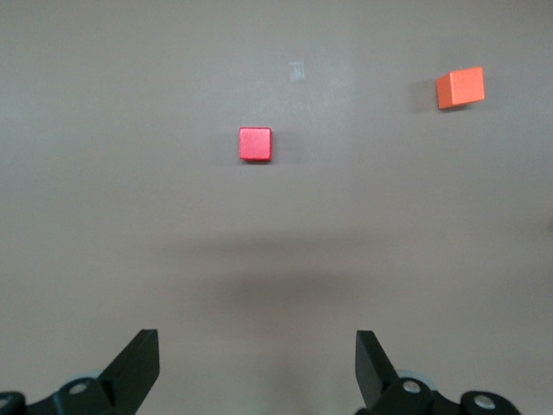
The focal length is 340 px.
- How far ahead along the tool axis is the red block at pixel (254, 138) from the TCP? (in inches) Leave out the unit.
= 14.3
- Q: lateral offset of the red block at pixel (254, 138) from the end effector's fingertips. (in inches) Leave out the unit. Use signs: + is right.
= -1.1
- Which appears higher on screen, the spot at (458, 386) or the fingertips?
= the fingertips
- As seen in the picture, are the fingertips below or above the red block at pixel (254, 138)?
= below
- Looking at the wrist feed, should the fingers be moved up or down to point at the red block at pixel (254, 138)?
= up
